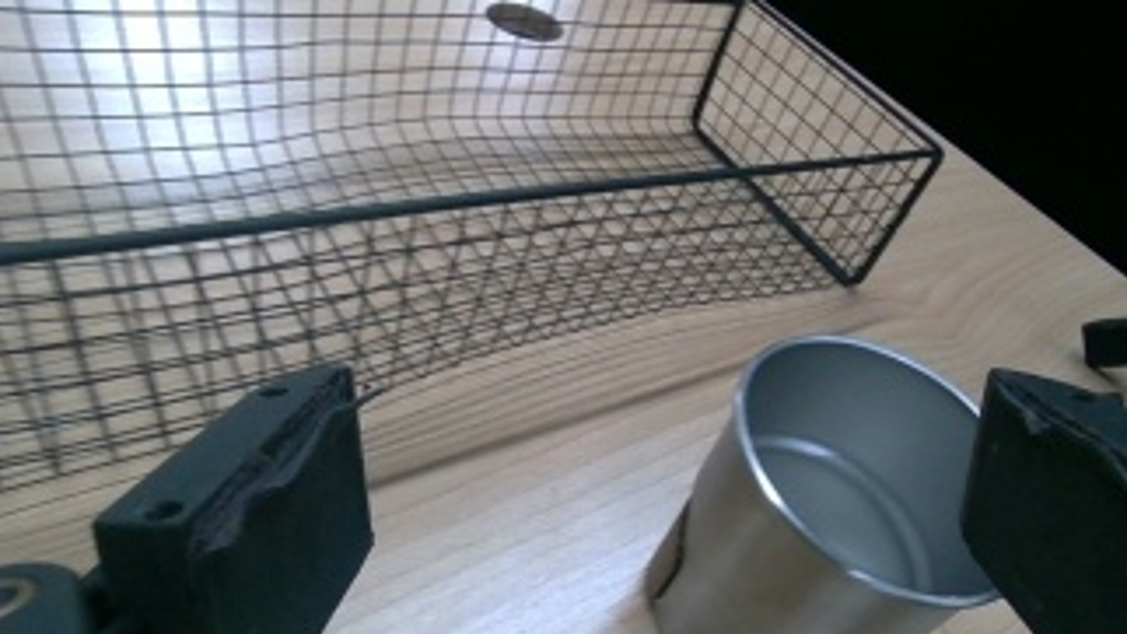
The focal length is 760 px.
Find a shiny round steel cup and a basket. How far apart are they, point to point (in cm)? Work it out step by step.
Shiny round steel cup: at (813, 565), depth ≈ 15.8 cm
Basket: at (215, 194), depth ≈ 29.4 cm
Offset across the image ≈ 23.1 cm
Depth offset = 29.4 − 15.8 = 13.6 cm
Straight-line distance = √(offset across the image² + depth offset²) = √(23.1² + 13.6²) = 26.8 cm
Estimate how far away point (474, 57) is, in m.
0.425
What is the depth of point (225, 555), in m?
0.068
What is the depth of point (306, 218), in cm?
17.5
